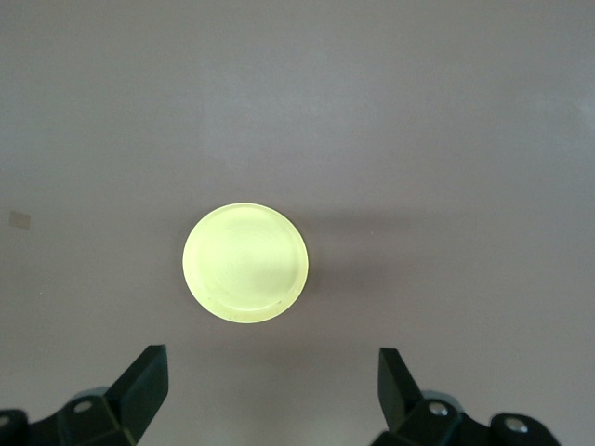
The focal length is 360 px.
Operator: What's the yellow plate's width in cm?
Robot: 18.9
